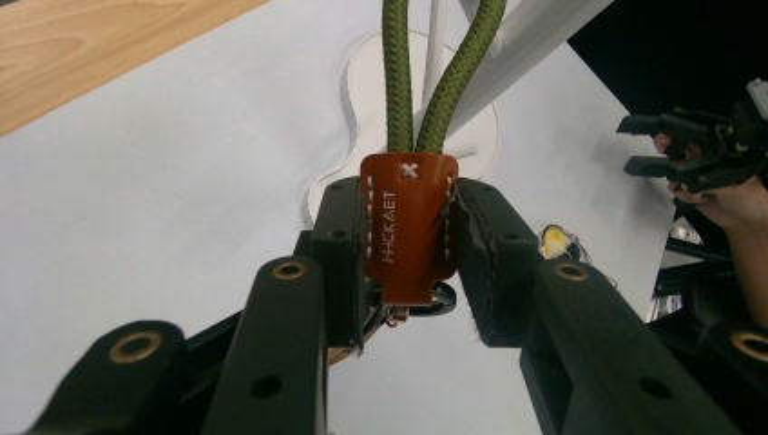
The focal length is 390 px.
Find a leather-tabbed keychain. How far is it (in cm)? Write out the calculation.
Position in the image: (406, 178)
Edges: (409, 153), (409, 305)
Size in pixels = 305 - 153 = 152 px
Real size ~ 3.7 cm
Depth = focal length * real size / size in pixels = 390 * 3.7 / 152 = 9.5 cm
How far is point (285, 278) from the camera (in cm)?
7.2
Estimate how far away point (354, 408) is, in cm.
26.9
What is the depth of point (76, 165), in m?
0.237
